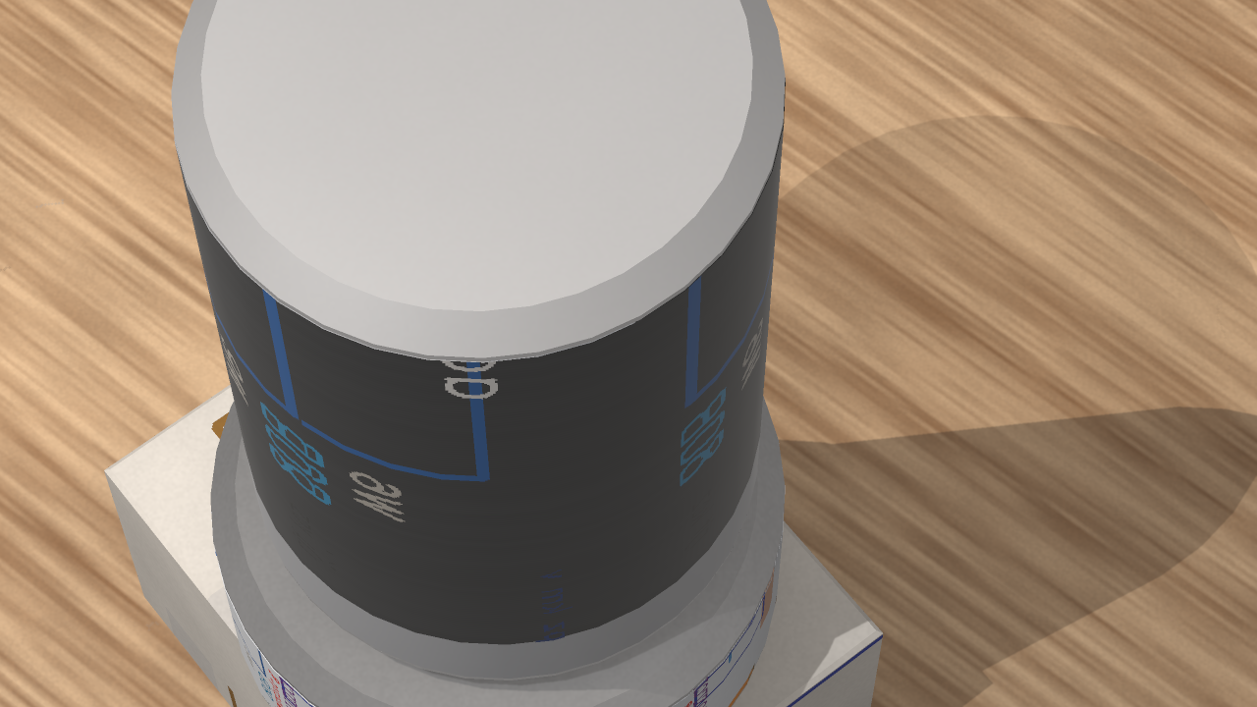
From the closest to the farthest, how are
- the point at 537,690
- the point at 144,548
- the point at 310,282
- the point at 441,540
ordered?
the point at 310,282, the point at 441,540, the point at 537,690, the point at 144,548

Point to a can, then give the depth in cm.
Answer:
(490, 304), 40.6 cm

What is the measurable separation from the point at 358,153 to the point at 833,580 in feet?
0.521

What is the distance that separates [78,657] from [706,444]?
17.9 centimetres

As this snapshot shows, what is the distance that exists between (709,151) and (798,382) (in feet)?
0.691

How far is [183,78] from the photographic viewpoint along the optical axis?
423 millimetres

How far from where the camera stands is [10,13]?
65.8 cm

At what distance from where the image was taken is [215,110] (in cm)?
41.8

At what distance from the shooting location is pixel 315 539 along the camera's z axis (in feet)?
1.566

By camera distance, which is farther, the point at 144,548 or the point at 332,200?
the point at 144,548

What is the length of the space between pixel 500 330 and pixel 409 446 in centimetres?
3.1

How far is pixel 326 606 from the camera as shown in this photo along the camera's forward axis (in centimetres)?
49.9

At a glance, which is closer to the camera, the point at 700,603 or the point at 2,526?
the point at 700,603

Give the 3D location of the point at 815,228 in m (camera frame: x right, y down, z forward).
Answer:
(0.034, -0.023, 0.637)

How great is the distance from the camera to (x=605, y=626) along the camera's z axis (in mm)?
489

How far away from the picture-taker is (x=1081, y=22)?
65.6 cm

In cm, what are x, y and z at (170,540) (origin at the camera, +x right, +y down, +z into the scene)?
(-7.2, 2.9, 55.1)

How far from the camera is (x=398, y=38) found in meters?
0.422
